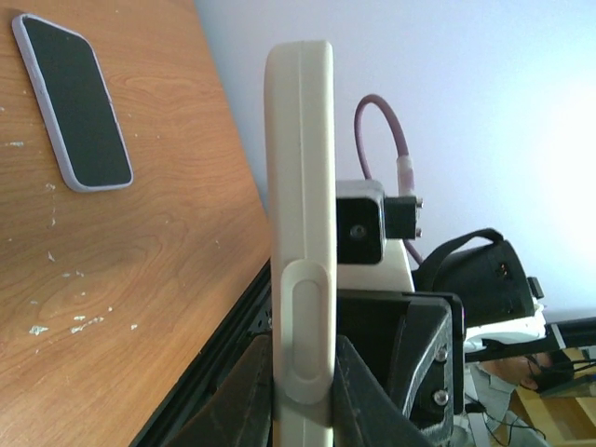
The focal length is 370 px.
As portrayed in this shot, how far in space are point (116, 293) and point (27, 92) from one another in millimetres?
182

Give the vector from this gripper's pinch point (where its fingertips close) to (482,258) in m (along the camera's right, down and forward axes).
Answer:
(0.131, -0.011, 0.160)

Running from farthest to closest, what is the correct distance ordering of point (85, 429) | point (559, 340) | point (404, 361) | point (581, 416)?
point (581, 416), point (559, 340), point (85, 429), point (404, 361)

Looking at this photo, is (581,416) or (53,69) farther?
(581,416)

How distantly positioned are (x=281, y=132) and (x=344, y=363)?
0.155 feet

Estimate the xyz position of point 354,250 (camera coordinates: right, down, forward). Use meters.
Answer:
(0.031, 0.014, 0.193)

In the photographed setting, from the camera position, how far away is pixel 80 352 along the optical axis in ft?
0.923

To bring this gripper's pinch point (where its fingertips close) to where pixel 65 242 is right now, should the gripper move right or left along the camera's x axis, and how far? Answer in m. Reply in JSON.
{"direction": "left", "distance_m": 0.187}

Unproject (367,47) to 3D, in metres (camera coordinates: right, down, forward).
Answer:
(0.132, -0.321, 0.659)

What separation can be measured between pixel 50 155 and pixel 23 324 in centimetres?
13.7

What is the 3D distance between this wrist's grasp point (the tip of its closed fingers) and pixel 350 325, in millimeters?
100

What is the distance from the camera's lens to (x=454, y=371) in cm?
19.1

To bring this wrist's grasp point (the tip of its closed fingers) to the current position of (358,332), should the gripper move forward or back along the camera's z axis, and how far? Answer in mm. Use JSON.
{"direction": "forward", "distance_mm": 94}

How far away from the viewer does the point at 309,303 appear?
7.0 cm

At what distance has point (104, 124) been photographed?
0.350 meters

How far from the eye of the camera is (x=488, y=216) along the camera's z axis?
697 mm

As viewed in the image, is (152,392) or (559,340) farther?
(559,340)

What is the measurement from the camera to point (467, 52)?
628mm

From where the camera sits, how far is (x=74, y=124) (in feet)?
1.032

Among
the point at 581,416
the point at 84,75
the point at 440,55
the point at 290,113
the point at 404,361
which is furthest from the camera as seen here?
the point at 581,416

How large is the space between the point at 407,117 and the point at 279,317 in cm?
67.8

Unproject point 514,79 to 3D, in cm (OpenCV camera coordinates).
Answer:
(37.9, -25.1, 62.3)

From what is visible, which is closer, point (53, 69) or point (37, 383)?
point (37, 383)

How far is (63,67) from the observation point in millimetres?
318

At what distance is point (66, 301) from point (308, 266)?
28.3cm

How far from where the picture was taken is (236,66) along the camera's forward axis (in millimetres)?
710

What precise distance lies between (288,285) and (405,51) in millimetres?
690
